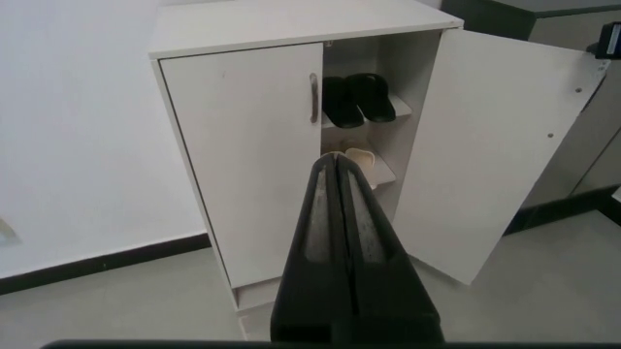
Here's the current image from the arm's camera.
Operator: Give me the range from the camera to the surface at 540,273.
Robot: 1100 mm
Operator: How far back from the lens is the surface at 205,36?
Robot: 481 mm
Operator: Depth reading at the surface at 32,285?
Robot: 1031 mm
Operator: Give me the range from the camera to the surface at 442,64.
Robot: 608 mm
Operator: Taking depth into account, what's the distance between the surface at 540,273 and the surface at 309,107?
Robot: 1072 mm
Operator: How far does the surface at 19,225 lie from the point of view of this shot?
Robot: 894 mm
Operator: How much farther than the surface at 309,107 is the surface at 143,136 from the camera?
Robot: 250 mm
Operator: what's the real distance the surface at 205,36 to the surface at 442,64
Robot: 434 mm
